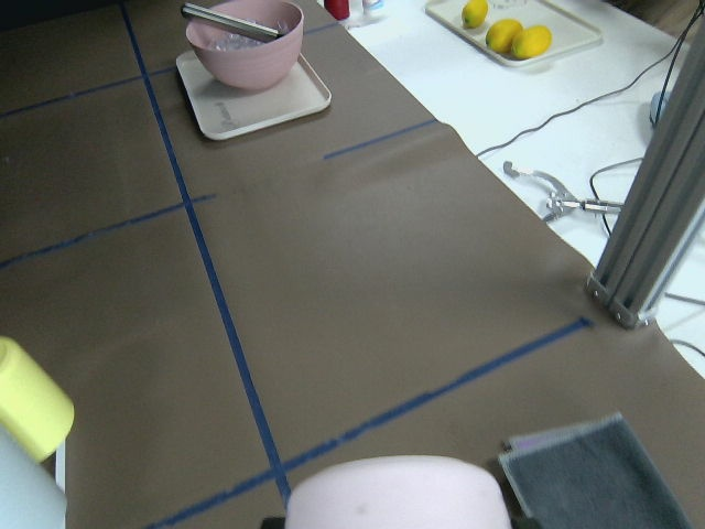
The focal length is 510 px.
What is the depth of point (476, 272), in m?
0.59
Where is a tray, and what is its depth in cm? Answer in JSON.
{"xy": [574, 35], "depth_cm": 114.1}
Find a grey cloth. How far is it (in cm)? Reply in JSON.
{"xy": [581, 476], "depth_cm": 42.1}
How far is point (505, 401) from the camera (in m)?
0.48
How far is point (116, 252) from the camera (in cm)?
65.3
